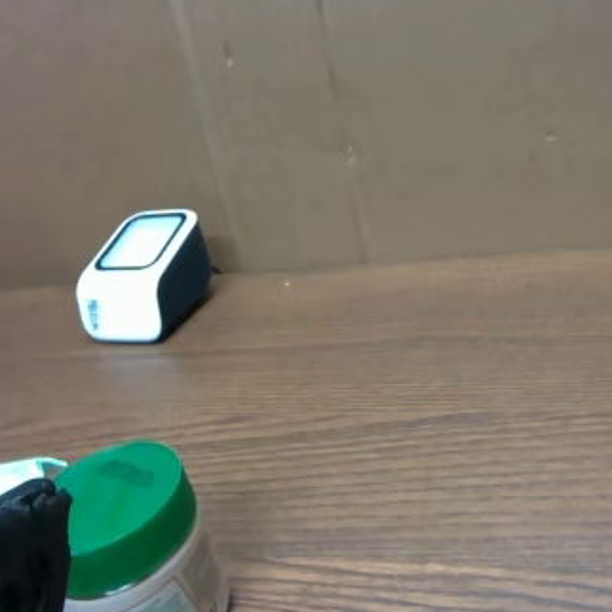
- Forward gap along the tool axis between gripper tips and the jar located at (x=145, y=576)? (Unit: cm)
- About 10.2 centimetres, forward only.
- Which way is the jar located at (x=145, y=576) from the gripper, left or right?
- I'm going with left.
